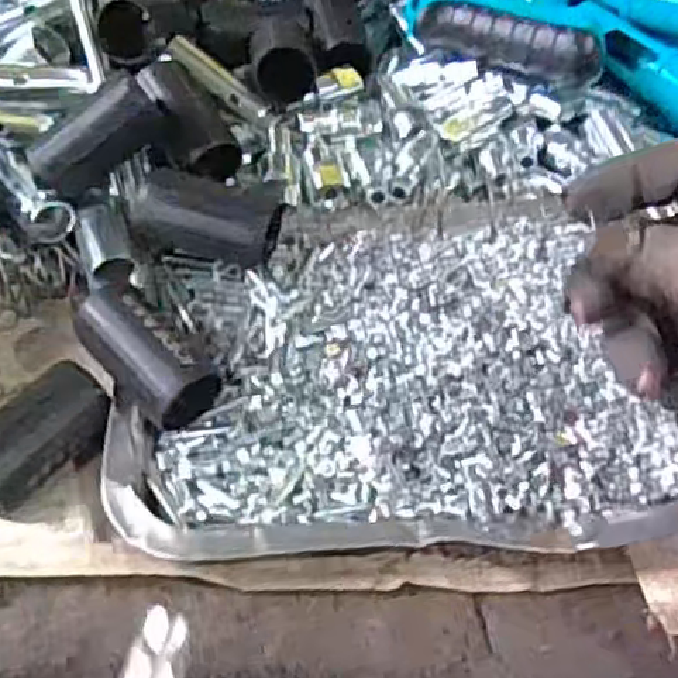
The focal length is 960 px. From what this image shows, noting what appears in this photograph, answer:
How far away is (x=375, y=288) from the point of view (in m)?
0.45

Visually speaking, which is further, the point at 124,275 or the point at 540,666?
the point at 124,275

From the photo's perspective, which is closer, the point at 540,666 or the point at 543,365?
the point at 540,666

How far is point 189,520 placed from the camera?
0.38 m

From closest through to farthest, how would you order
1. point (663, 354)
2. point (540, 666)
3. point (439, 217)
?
point (663, 354)
point (540, 666)
point (439, 217)

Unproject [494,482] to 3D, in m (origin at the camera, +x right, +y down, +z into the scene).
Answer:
(0.062, 0.058, 0.385)

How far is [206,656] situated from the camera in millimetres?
357

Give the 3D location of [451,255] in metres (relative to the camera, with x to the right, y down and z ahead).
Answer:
(0.054, -0.040, 0.455)

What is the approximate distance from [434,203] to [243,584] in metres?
0.21

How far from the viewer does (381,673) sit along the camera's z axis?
0.36m

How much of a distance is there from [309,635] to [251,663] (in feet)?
0.08

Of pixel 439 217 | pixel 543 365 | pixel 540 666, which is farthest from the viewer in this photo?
pixel 439 217

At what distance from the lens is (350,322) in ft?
1.43

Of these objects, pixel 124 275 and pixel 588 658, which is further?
pixel 124 275

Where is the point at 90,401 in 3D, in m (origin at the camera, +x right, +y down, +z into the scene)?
(-0.102, 0.025, 0.395)

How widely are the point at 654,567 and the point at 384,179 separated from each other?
22.7 centimetres

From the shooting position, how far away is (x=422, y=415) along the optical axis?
0.40 metres

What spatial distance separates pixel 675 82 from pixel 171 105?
0.28 m

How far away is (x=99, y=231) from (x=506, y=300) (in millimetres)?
188

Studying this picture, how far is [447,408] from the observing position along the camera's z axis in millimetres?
400

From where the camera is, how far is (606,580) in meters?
0.38

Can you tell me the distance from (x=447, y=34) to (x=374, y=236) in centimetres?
14.9

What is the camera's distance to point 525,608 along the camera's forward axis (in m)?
0.38
